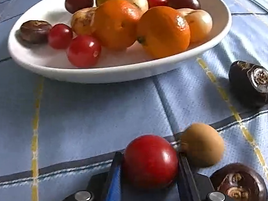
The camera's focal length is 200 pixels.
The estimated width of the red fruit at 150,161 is 29 millimeters.
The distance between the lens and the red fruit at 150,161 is 101 millimeters.
